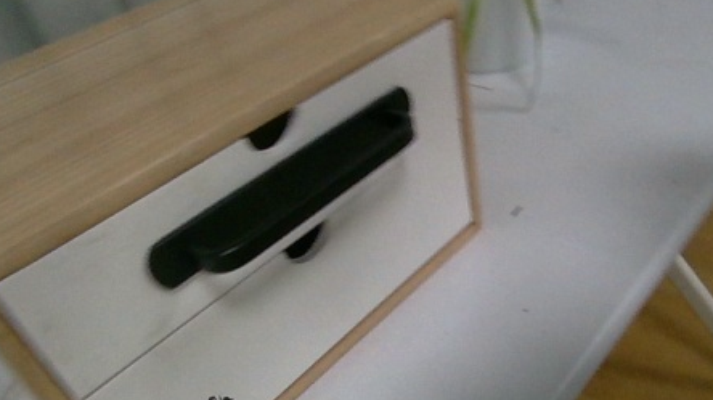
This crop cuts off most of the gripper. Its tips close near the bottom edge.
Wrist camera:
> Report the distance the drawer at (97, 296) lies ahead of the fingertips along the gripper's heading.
7.2 in.
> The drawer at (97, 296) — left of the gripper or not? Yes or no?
Yes.
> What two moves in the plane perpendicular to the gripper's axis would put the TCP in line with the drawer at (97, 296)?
6.5 in left, 4.0 in down.
